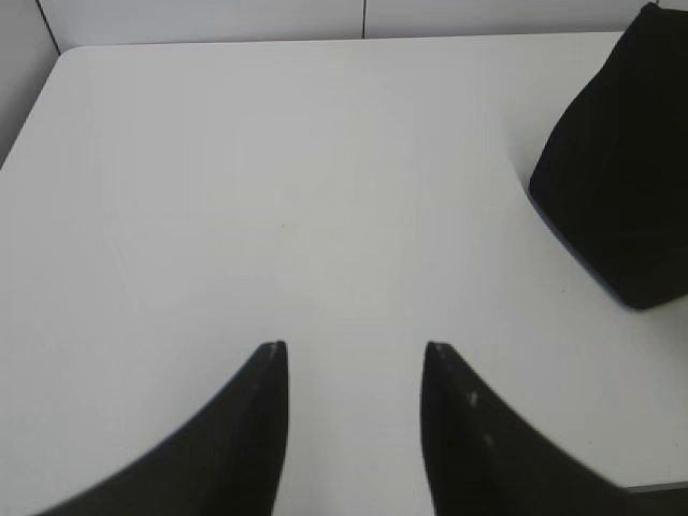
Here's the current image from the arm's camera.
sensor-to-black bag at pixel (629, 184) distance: 37 cm
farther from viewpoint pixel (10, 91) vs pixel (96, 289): Pixel (10, 91)
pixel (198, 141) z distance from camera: 53 cm
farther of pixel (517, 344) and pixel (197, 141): Pixel (197, 141)
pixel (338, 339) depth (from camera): 38 cm
